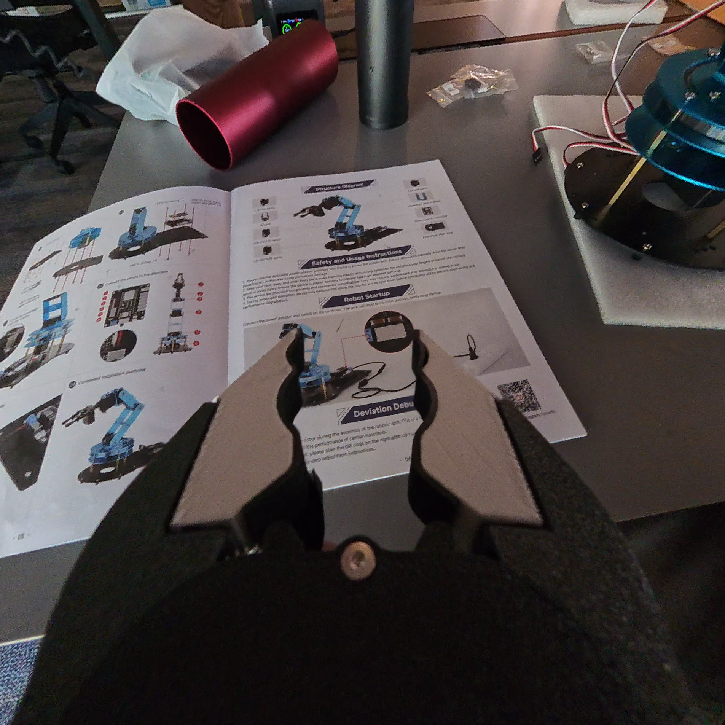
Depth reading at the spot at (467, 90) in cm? Approx. 36.8 cm
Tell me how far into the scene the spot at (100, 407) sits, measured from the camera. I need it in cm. Approx. 19.0 cm
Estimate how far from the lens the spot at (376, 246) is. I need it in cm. Approx. 25.7 cm
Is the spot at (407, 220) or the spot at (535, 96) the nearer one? The spot at (407, 220)
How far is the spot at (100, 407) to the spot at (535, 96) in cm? Approx. 51.5 cm
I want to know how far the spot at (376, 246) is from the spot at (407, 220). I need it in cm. Approx. 4.2 cm
